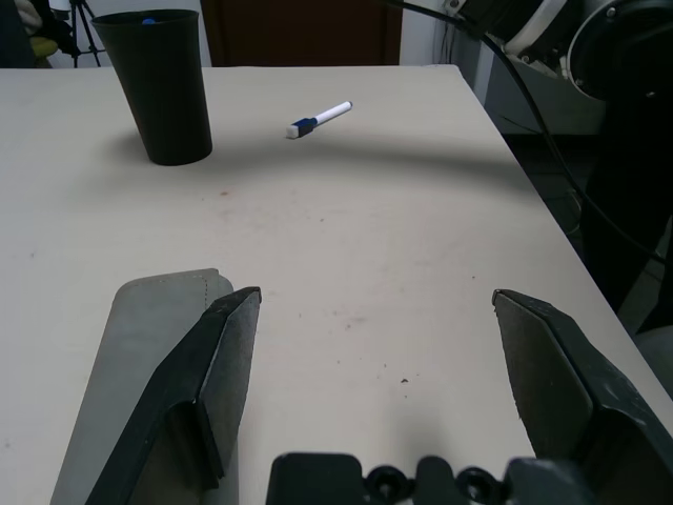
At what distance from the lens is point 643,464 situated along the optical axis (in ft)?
0.212

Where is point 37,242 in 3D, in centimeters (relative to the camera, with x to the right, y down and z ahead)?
(-20.8, -0.8, 28.3)

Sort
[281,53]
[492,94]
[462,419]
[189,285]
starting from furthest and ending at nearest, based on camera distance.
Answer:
[281,53] > [492,94] > [189,285] > [462,419]

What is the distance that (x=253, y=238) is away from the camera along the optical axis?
0.281m

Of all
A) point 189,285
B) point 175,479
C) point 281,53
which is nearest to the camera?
point 175,479

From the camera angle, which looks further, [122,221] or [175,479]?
[122,221]

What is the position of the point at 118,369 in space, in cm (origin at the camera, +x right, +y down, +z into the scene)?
(-8.8, 4.6, 16.4)

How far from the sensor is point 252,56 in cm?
218.4

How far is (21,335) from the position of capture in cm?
21.6

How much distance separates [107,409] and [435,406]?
12.9 centimetres

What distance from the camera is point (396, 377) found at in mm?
189

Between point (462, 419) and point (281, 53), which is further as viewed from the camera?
point (281, 53)

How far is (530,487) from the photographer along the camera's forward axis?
58 mm

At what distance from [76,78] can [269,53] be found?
1712 millimetres

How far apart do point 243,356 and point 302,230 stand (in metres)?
0.183

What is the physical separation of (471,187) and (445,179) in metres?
0.024

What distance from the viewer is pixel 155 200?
32.6 cm

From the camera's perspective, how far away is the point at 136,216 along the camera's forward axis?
308mm

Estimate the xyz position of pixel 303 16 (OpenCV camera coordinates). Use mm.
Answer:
(-176, -1193, 2065)

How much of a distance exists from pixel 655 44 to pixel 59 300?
383 mm

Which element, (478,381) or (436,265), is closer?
(478,381)

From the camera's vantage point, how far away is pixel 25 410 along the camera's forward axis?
0.180 metres

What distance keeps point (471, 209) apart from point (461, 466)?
0.624ft
